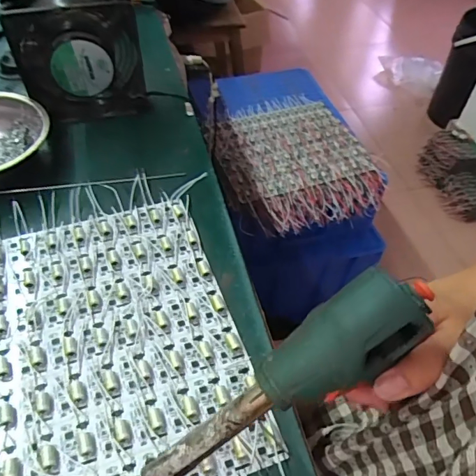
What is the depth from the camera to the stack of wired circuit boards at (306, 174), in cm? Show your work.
Edges: (222, 178), (385, 179)
Actual span parallel to the image plane ≈ 33.4 cm
Apparent span = √((385 - 222)² + (179 - 178)²) = 163 px
Focal length ≈ 450 px
Depth = focal length · actual span / apparent span = 450 · 33.4 / 163 = 92.2 cm
